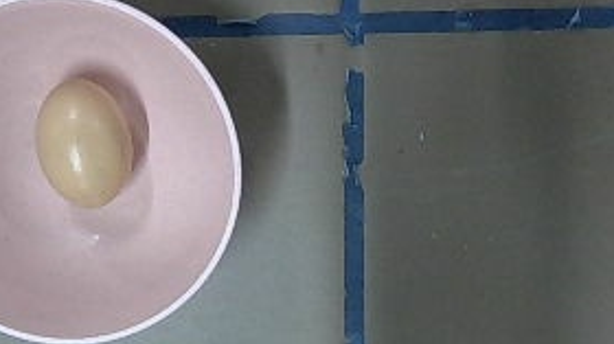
Query: Give me the width of the brown egg, please. Round it.
Result: ~4 cm
Query: Depth of the brown egg from the viewer? Round it.
Result: ~45 cm
